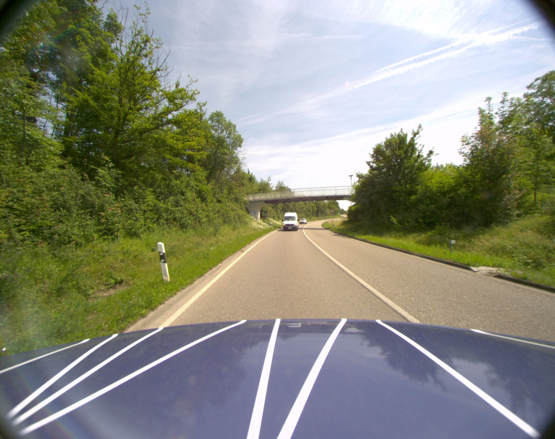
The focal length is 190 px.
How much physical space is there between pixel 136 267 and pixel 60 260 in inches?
68.7

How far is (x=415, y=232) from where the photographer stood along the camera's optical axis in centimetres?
1409

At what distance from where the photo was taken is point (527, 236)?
694cm

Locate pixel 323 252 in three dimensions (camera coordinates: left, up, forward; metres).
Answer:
(-2.18, -1.48, 9.37)

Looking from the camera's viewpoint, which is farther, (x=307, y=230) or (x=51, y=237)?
(x=307, y=230)

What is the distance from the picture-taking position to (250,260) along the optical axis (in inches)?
325

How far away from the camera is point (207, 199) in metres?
16.3

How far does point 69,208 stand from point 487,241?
1552 centimetres

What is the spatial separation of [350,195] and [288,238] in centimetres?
1696

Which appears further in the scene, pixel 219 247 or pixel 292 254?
pixel 219 247

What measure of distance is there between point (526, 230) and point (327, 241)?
29.4ft

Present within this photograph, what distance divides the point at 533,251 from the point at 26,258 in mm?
14776

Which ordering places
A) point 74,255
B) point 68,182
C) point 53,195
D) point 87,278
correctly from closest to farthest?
point 87,278 < point 74,255 < point 53,195 < point 68,182

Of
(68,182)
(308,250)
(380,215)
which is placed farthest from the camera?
(380,215)

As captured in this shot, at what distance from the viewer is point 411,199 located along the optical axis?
1591cm

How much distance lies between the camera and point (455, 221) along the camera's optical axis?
12045 millimetres

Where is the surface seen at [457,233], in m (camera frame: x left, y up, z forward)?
(-8.79, -0.61, 9.59)

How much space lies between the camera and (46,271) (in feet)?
14.5

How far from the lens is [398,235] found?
48.0ft

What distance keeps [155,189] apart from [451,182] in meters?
18.6

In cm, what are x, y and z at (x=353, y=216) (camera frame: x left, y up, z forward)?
(-1303, 85, 3408)

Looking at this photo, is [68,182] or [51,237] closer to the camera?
[51,237]

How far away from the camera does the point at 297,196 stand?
1305 inches
